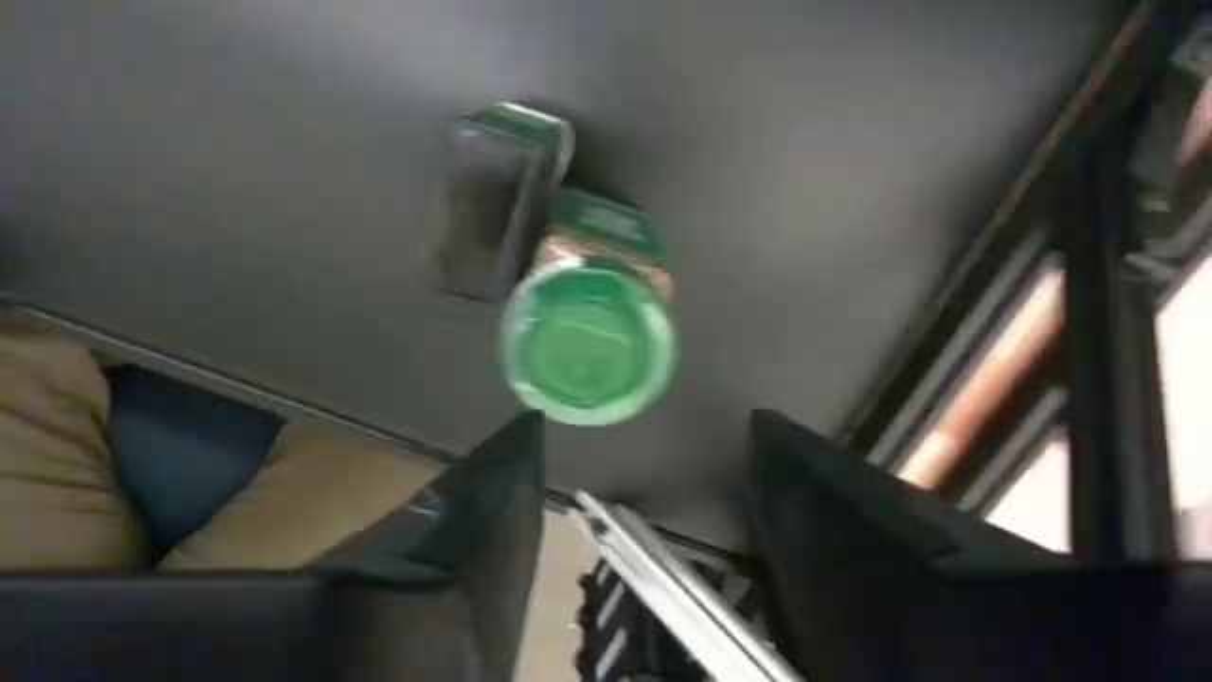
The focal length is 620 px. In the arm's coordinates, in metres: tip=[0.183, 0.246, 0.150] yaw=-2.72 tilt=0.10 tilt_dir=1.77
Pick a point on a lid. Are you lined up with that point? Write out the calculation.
Lid: at (588, 332)
Going straight down, the gripper lands at: (650, 327)
Gap right in the image ≈ -0.016 m
Gap up in the image ≈ -0.002 m
Image right, in the arm's axes = (cos(yaw), sin(yaw)) = (cos(-2.72), sin(-2.72)) = (-0.912, -0.409)
Image up, in the arm's axes = (-sin(yaw), cos(yaw)) = (0.409, -0.912)
Move = gap right × image right + gap up × image up = -0.016 × (-0.912, -0.409) + (-0.002) × (0.409, -0.912) = (0.014, 0.008) m
Goal = tip + move = (0.183, 0.246) + (0.014, 0.008) = (0.197, 0.254) m
Length of the move = √(0.014² + 0.008²) = 0.016 m
Lined up (within 0.02 m)? 0.016 < 0.02, so yes
